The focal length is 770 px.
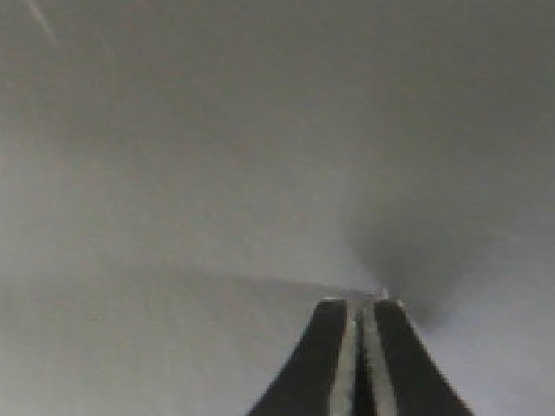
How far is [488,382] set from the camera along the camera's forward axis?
12.5cm

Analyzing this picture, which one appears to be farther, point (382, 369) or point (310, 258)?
point (310, 258)

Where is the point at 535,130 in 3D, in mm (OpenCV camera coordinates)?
(33, -10, 95)

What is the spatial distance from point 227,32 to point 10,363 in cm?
9.5

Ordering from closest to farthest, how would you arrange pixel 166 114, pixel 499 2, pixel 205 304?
pixel 499 2 → pixel 166 114 → pixel 205 304

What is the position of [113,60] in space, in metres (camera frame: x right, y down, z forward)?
(-0.023, -0.021, 0.113)

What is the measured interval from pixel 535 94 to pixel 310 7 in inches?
1.20

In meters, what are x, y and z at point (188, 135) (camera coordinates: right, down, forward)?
(-0.013, -0.011, 0.116)

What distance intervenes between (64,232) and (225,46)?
0.051 meters

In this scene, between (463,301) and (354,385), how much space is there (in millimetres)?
31

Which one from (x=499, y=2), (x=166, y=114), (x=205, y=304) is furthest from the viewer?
(x=205, y=304)

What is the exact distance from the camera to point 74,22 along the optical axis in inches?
4.38

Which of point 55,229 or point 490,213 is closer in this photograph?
point 490,213

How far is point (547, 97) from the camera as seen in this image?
3.61 inches

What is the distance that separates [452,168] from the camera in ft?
0.338

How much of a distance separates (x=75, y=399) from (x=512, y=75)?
119 mm

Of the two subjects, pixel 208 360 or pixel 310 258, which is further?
pixel 208 360

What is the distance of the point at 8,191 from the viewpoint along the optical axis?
136mm

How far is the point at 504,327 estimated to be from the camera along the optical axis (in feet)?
0.383

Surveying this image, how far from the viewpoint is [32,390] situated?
0.171 meters

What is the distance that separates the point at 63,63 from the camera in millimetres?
116

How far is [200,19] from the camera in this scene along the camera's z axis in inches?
4.09

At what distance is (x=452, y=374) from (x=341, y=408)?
4.6 cm
